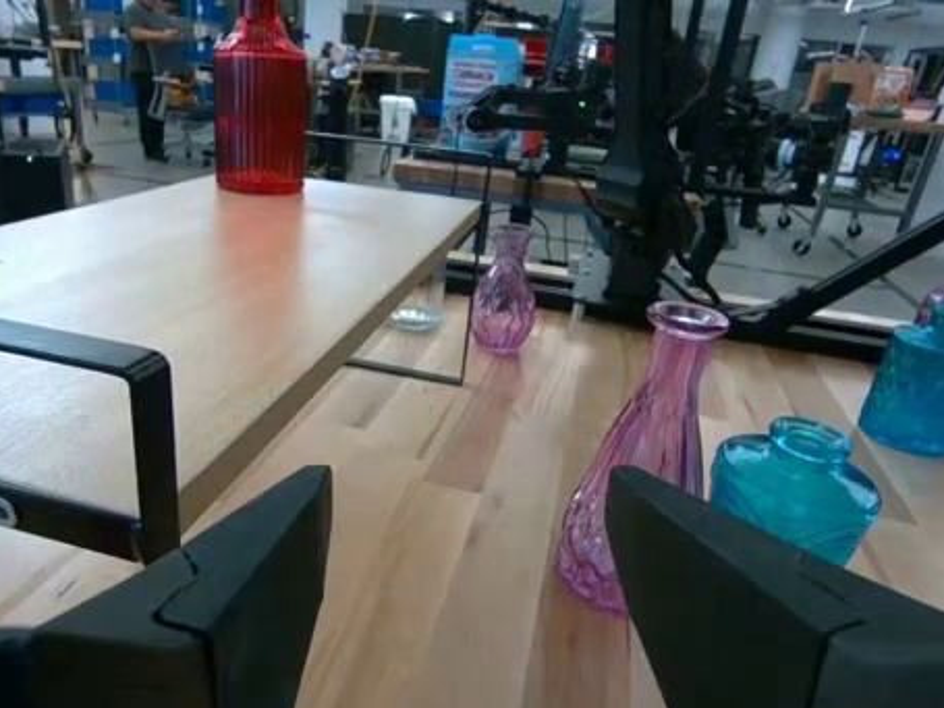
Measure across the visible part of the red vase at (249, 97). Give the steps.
True size ≈ 5.7 cm
Edge pixels: (216, 97), (308, 97)
Apparent size = 308 - 216 = 92 px
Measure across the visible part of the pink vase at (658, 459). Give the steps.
True size ≈ 4.6 cm
Edge pixels: (605, 438), (703, 478)
Apparent size = sqrt((703 - 605)^2 + (478 - 438)^2) = 106 px
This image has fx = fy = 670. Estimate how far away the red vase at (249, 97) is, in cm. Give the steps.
Depth = focal length * true size / apparent size = 670 * 5.7 / 92 = 41.5 cm
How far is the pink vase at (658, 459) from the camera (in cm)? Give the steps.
Depth = focal length * true size / apparent size = 670 * 4.6 / 106 = 29.1 cm
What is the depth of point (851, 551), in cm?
28.3
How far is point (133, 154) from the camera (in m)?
5.355
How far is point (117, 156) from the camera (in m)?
5.294
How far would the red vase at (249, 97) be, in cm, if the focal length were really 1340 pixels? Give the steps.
Depth = focal length * true size / apparent size = 1340 * 5.7 / 92 = 83.0 cm
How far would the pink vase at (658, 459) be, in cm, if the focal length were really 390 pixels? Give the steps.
Depth = focal length * true size / apparent size = 390 * 4.6 / 106 = 16.9 cm
